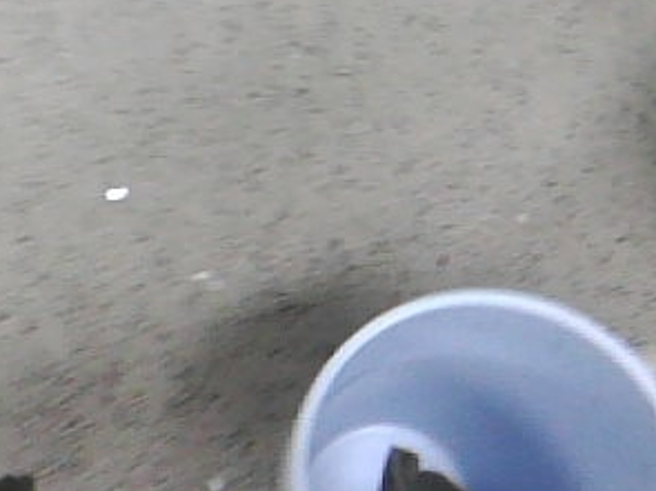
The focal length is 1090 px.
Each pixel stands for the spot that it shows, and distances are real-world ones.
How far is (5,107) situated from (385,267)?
0.13m

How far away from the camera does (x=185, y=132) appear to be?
0.34 m

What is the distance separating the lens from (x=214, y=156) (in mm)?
335

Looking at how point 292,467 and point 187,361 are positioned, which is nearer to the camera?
point 292,467

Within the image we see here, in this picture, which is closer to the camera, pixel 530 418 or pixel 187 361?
pixel 530 418

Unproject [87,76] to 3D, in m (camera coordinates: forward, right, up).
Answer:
(0.336, -0.075, 0.053)

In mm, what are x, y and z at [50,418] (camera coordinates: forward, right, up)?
(305, -79, -50)

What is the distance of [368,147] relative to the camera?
0.34 metres

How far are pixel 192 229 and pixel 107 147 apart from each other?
37 millimetres

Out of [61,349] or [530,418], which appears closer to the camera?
[530,418]

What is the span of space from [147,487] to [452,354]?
105 mm

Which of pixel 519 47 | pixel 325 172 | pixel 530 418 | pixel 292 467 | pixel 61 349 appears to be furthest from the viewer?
pixel 519 47

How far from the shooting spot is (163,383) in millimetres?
313

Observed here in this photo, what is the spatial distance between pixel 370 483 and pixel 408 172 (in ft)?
0.32

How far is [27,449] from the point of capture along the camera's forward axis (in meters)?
0.30

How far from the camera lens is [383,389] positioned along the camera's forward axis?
28.0 centimetres

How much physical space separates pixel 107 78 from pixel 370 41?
8.4 centimetres

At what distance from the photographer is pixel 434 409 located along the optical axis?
0.29m

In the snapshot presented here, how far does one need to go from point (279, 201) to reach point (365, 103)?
43mm

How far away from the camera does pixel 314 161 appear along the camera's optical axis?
0.34m

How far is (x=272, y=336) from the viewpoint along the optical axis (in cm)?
32.2

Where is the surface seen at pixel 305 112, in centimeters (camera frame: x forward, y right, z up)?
(34.4, -0.7, 4.2)

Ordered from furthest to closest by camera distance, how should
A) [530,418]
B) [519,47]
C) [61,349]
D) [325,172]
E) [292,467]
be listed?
[519,47], [325,172], [61,349], [530,418], [292,467]
